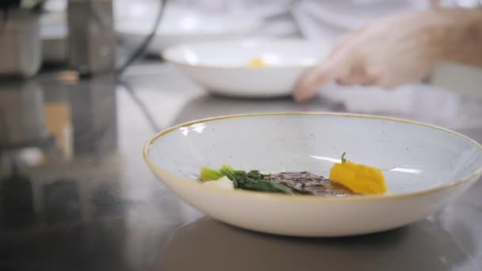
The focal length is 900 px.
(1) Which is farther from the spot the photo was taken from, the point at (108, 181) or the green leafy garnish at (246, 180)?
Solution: the point at (108, 181)
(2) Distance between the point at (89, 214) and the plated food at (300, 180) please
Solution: about 17.1 cm
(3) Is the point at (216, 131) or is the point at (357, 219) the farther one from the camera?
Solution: the point at (216, 131)
